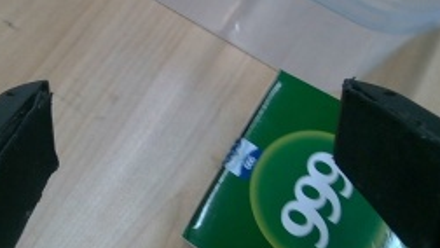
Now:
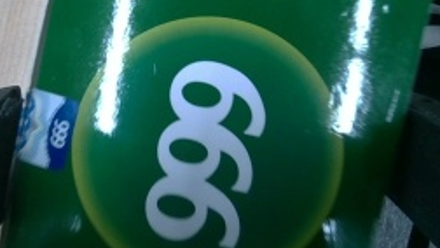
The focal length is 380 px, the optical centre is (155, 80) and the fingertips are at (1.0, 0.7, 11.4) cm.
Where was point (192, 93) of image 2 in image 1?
[318, 165]
